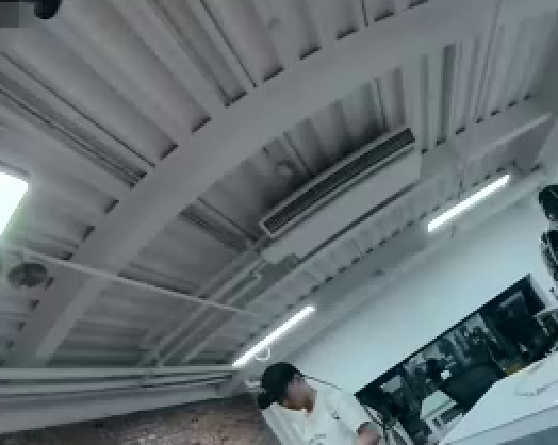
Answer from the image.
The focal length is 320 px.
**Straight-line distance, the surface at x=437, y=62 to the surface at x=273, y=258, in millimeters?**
2160 mm.

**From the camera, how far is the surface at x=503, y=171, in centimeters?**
380.2 cm.

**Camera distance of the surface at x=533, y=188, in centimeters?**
360.7 cm.

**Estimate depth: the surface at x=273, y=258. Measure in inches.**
123.6 in.

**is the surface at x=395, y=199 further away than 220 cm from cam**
Yep.

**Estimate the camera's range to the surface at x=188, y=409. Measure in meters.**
4.072 m.

